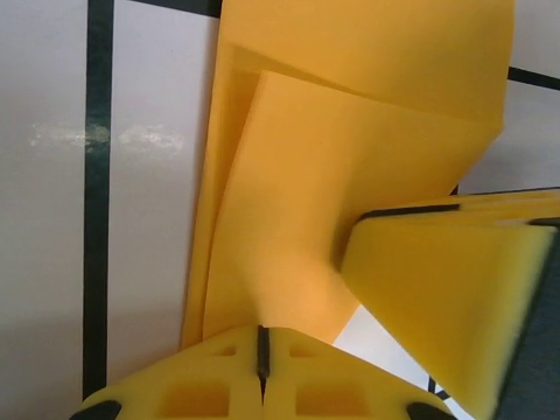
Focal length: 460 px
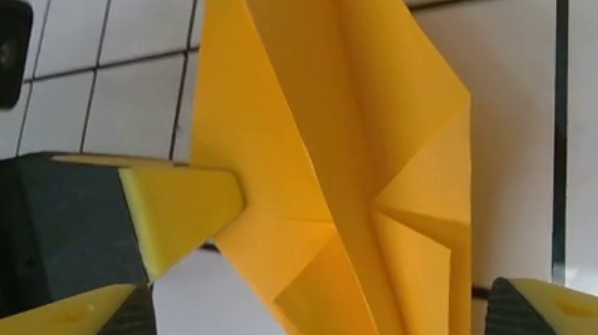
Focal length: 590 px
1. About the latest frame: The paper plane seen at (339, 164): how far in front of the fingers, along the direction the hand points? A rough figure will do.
3 in
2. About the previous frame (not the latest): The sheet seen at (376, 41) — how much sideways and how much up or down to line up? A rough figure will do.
1 in to the right; 2 in up
